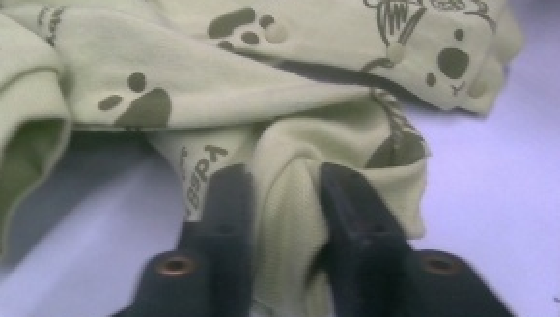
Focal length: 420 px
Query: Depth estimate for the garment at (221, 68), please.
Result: About 0.136m from the camera.
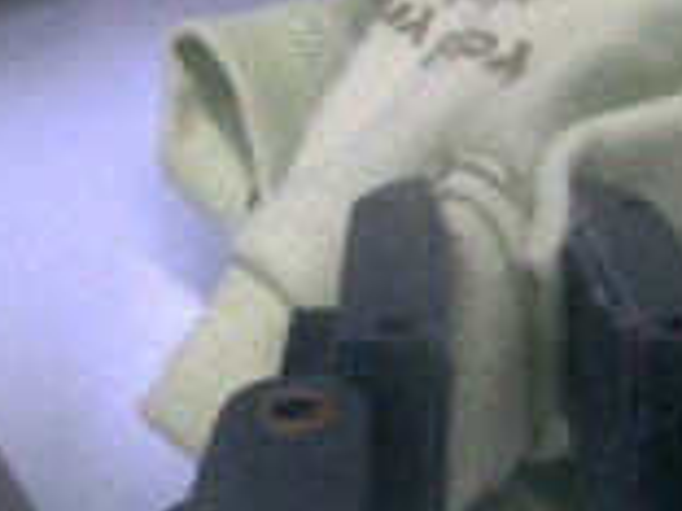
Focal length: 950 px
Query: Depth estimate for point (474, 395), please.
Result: About 0.090m from the camera.
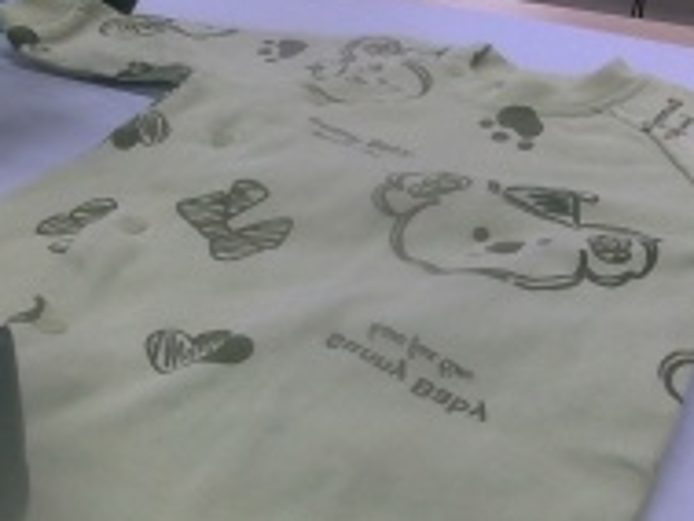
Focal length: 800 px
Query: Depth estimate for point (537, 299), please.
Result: About 0.242m from the camera.
